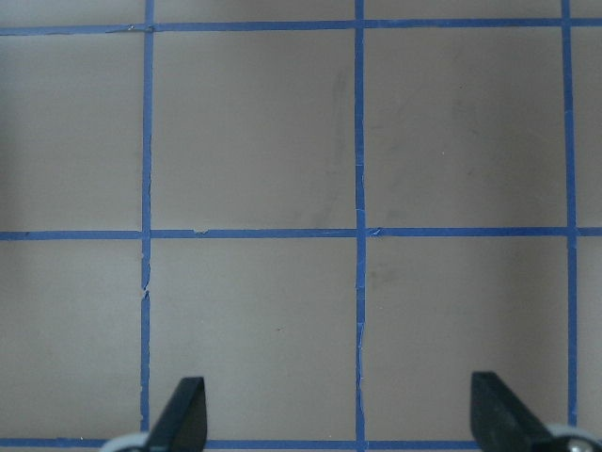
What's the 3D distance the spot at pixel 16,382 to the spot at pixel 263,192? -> 356 mm.
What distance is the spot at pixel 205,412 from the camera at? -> 147 mm.
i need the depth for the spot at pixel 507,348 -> 489 mm.
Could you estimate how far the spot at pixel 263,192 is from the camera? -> 496 mm.
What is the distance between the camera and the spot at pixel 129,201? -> 497 mm.
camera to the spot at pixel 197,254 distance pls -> 496 mm.
